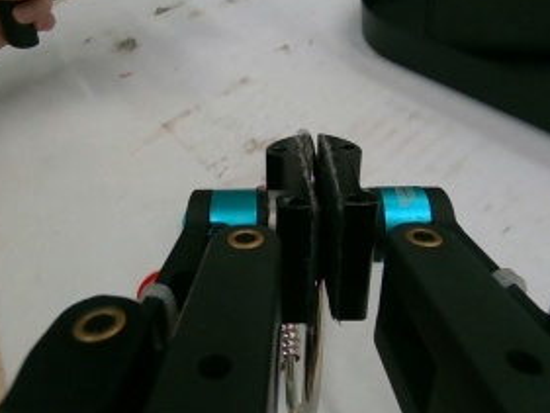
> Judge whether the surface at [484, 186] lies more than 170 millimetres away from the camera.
yes
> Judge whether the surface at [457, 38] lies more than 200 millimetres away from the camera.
yes
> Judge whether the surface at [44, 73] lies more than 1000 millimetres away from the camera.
no
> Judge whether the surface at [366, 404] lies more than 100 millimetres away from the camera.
yes
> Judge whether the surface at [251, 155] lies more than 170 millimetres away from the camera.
yes
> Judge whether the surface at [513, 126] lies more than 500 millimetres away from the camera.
no
